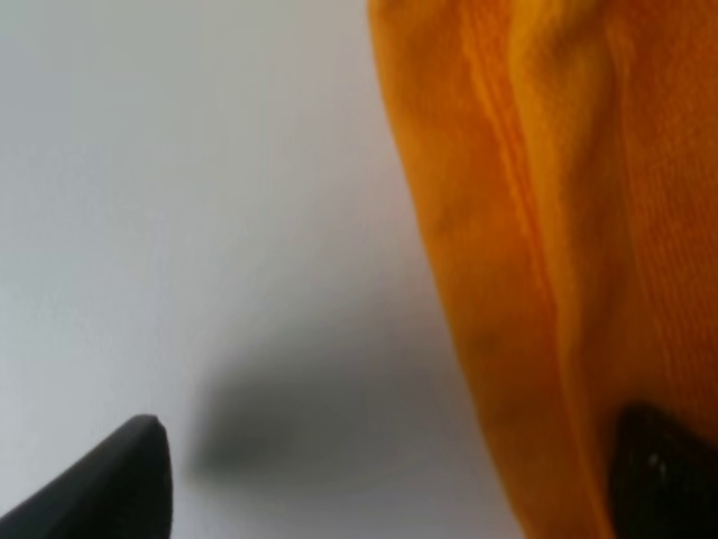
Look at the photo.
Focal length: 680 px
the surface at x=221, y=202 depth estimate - 139 mm
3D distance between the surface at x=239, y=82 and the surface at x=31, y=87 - 43 mm
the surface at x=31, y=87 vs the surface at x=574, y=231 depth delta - 25 mm
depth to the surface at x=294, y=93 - 138 mm
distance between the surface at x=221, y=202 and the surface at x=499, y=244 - 57 mm
